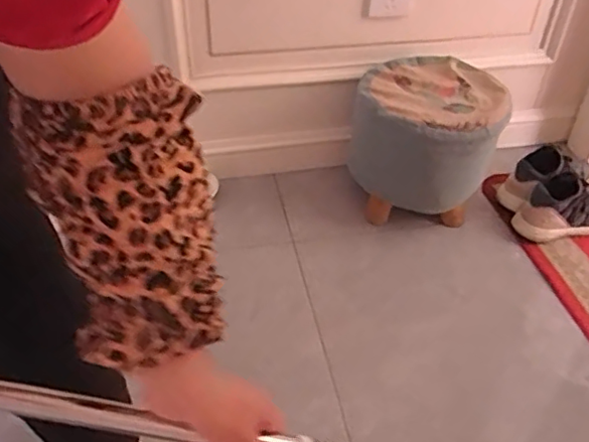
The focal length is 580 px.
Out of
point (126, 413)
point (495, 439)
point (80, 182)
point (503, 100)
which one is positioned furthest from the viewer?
point (503, 100)

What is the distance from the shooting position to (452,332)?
3.274ft

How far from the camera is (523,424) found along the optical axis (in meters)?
0.90

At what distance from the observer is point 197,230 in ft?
1.38

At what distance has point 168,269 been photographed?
0.38 meters

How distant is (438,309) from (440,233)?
21.3 cm

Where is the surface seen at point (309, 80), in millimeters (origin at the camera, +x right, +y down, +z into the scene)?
(33, -308, 1254)

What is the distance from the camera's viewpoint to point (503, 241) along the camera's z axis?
117.2 centimetres

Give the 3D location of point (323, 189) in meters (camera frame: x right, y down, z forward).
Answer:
(0.066, -0.071, 1.306)

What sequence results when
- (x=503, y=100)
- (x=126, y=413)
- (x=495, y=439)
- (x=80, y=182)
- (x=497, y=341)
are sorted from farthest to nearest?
(x=503, y=100) > (x=497, y=341) > (x=495, y=439) > (x=126, y=413) > (x=80, y=182)

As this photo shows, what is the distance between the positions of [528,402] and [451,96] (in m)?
0.56

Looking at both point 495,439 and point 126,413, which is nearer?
point 126,413

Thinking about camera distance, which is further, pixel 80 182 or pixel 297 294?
pixel 297 294

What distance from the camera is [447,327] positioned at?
1003mm

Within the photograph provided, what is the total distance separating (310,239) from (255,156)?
0.814 ft

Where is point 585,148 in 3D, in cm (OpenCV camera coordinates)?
(70.7, -17.6, 139.4)

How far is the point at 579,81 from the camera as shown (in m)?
1.40

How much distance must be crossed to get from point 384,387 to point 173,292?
653 millimetres

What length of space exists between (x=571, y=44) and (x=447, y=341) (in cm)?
88.5

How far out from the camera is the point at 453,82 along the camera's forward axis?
1128 mm

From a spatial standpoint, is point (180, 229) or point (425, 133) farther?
point (425, 133)

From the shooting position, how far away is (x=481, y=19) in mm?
1534

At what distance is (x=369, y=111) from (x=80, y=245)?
81.7 centimetres
